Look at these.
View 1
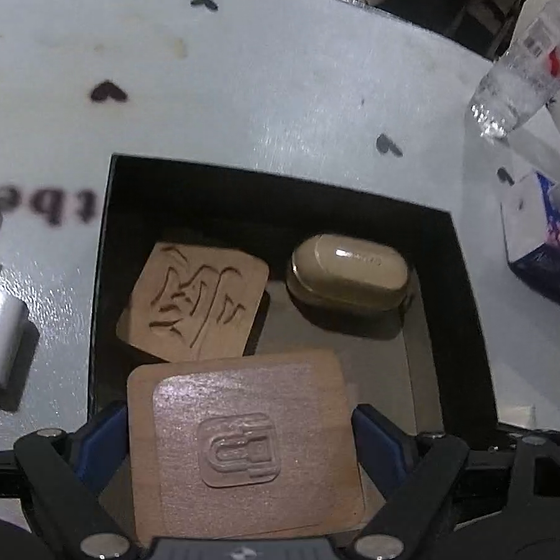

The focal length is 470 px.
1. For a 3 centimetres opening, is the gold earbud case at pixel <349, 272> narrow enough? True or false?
false
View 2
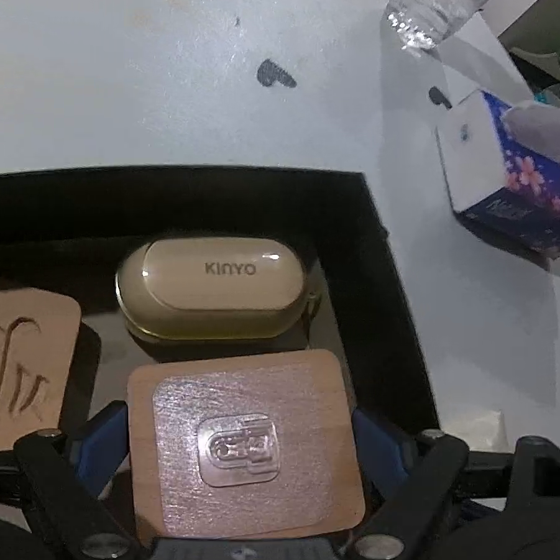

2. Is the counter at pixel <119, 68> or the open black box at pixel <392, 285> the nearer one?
the open black box
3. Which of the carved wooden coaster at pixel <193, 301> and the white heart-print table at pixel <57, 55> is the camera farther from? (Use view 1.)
the white heart-print table
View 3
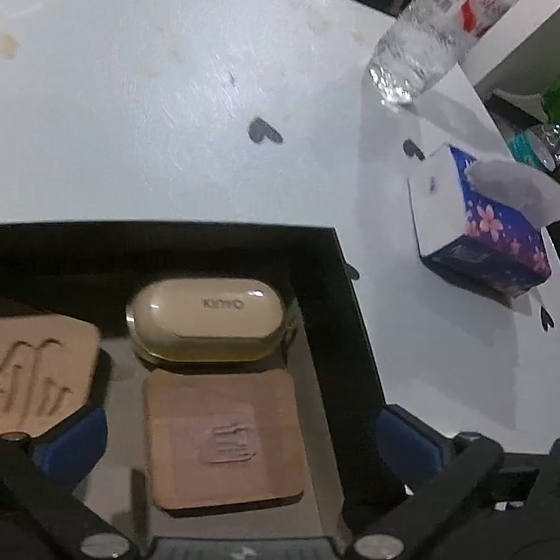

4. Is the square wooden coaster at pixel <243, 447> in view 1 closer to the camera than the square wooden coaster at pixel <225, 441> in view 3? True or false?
true
